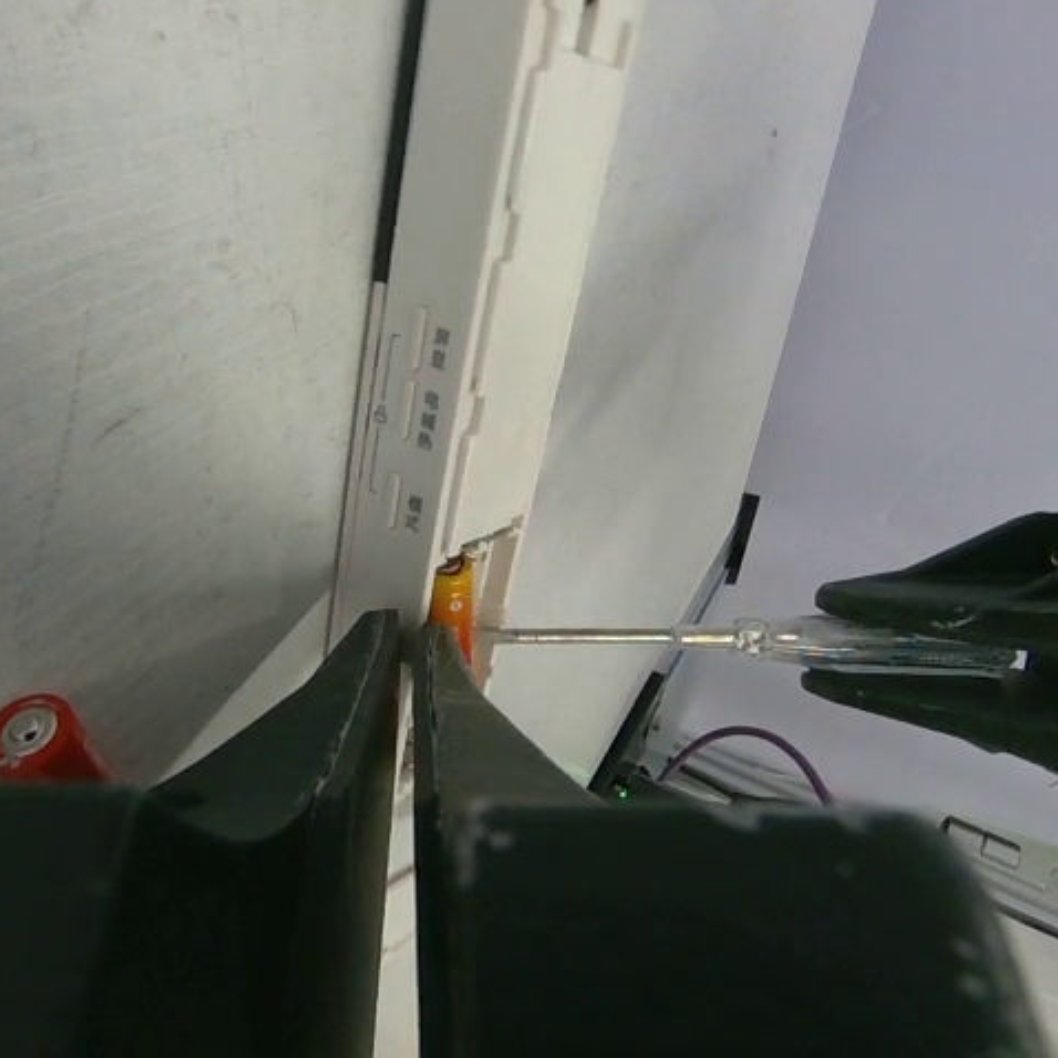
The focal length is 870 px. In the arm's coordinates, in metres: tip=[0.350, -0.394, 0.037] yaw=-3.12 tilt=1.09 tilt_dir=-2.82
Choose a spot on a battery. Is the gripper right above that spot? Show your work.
Battery: pixel (34, 738)
Where the gripper would land: (319, 603)
Offset right in the image ~ -0.059 m
Offset up in the image ~ 0.022 m, ignoring height (the point only appears below the landing spot because of the viewpoint)
Image right, in the arm's axes = (cos(yaw), sin(yaw)) = (cos(-3.12), sin(-3.12)) = (-1.000, -0.022)
Image up, in the arm's axes = (-sin(yaw), cos(yaw)) = (0.022, -1.000)
Move = offset right * image right + offset up * image up = -0.059 * (-1.000, -0.022) + 0.022 * (0.022, -1.000) = (0.059, -0.021) m
New position = tip + move = (0.350, -0.394) + (0.059, -0.021) = (0.409, -0.415) m
Distance to move = sqrt(0.059**2 + (-0.021)**2) = 0.063 m
Lined up (within 0.02 m)? 0.063 >= 0.02, so no
